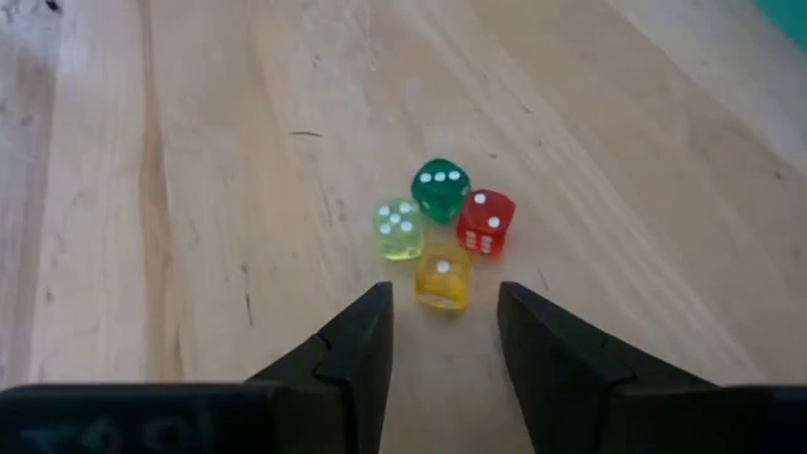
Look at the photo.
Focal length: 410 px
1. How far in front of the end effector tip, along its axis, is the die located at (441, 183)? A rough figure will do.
Around 0.02 m.
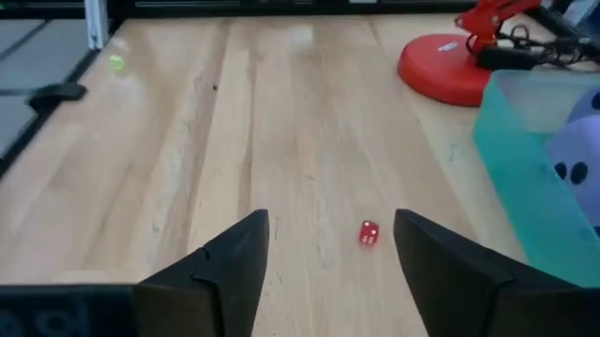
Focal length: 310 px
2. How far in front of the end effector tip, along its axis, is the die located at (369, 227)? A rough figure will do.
Around 0.12 m.
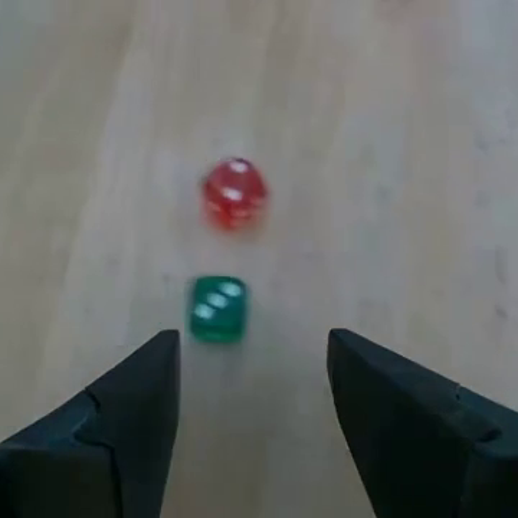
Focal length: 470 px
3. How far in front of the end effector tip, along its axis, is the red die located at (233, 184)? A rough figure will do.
Around 0.02 m.
